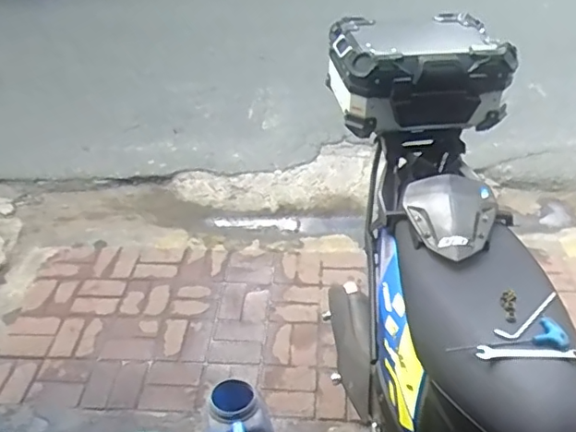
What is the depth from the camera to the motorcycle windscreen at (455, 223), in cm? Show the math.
Opposite edges: (402, 204), (497, 204)
Real span across the line of sight ≈ 21.0 cm
Span in pixels = 497 - 402 = 95 px
Focal length ≈ 550 px
Distance = focal length * real span / span in pixels = 550 * 21.0 / 95 = 121.6 cm
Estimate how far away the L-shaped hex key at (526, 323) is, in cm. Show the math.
Opposite edges: (495, 335), (557, 294)
Real span across the line of sight ≈ 13.8 cm
Span in pixels = sqrt((557 - 495)^2 + (335 - 294)^2) = 74 px
Distance = focal length * real span / span in pixels = 550 * 13.8 / 74 = 102.6 cm
